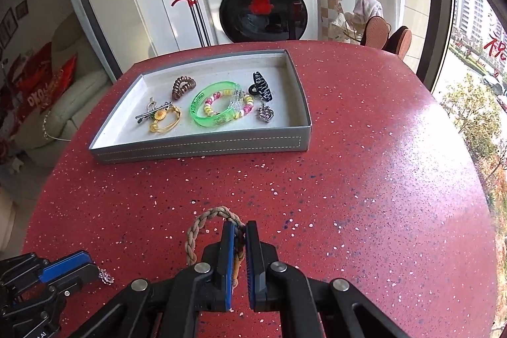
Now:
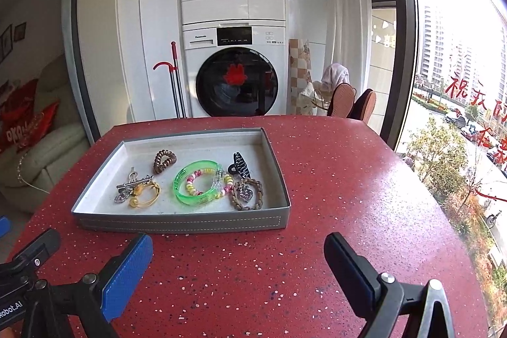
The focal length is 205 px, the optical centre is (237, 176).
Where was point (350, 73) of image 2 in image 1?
[383, 9]
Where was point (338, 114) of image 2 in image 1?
[371, 46]
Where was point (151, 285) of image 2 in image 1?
[164, 210]
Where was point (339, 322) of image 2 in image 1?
[354, 265]
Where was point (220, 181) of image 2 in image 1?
[238, 101]
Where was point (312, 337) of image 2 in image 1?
[324, 278]
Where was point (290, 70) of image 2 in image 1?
[320, 0]
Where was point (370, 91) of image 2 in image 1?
[405, 28]
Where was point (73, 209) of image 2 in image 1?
[92, 146]
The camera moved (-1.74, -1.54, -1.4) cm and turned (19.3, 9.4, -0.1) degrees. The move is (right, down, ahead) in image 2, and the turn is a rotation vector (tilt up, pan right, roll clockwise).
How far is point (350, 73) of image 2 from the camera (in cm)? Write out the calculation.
Same point in image 1: (383, 9)
Lens distortion: too large to triangulate
Depth by eye ≈ 88.6 cm
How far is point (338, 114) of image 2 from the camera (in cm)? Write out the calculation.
Same point in image 1: (371, 46)
Lens distortion: too large to triangulate
Depth by eye ≈ 79.4 cm
